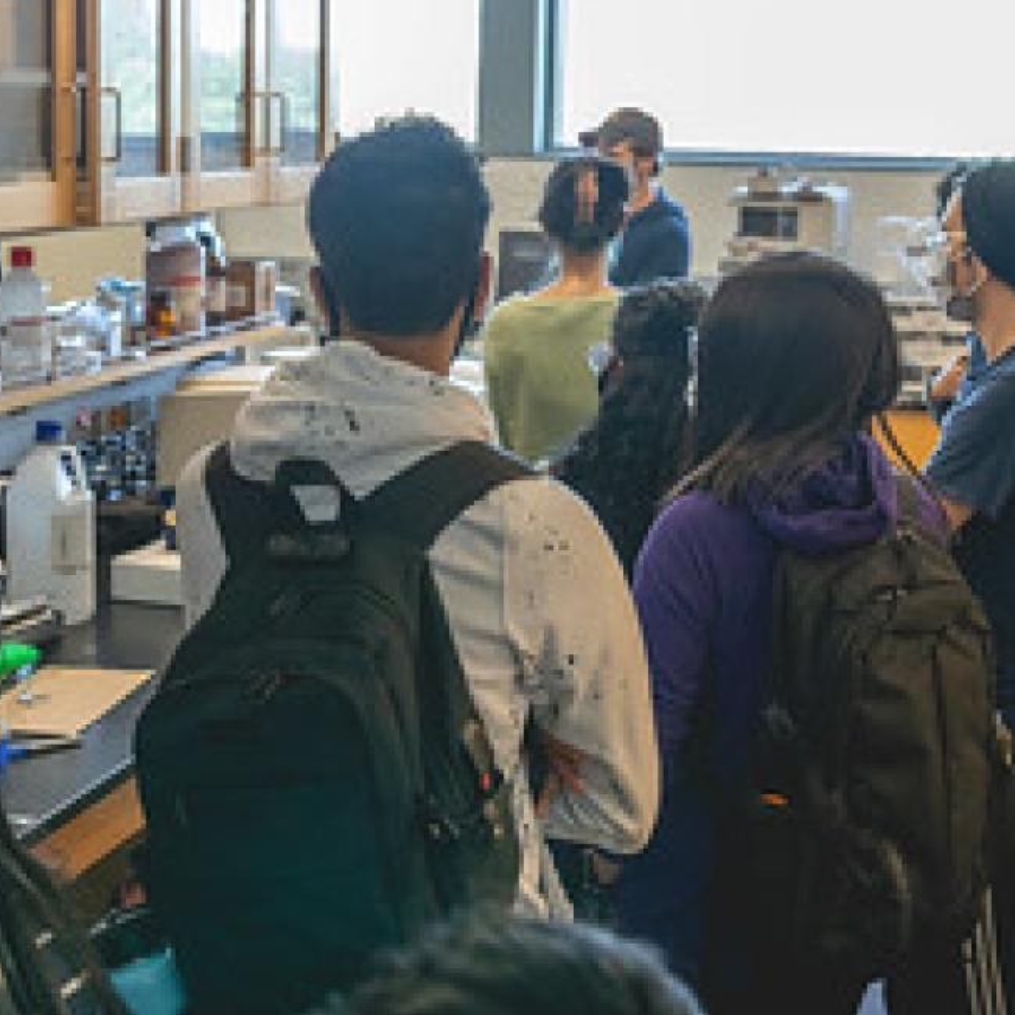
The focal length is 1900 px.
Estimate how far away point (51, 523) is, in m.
2.922
